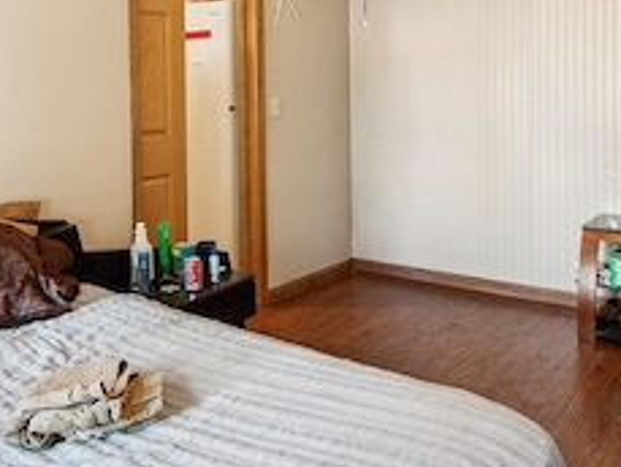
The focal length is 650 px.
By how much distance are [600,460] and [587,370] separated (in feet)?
2.46

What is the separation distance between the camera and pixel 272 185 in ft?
12.9

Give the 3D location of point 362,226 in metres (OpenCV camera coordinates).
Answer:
(0.37, -0.10, 4.65)

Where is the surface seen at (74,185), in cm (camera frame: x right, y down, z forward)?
(-102, -24, 286)

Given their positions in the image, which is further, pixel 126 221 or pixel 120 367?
pixel 126 221

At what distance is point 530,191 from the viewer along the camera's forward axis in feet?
12.8

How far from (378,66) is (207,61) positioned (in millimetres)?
1162

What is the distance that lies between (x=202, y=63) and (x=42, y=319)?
2.34 metres

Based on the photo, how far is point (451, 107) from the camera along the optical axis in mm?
4082

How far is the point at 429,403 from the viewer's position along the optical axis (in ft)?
4.87

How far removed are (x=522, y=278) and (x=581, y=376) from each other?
1.03 metres

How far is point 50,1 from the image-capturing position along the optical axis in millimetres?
2613

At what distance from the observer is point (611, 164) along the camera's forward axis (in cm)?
360

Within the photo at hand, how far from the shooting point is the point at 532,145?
3832mm

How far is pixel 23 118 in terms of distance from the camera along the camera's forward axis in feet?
8.62

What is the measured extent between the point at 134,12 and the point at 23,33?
572mm

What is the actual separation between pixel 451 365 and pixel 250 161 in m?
1.55

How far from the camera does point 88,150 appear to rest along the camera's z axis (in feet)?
9.48

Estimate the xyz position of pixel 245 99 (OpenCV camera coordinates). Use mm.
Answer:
(-375, -811, 3727)
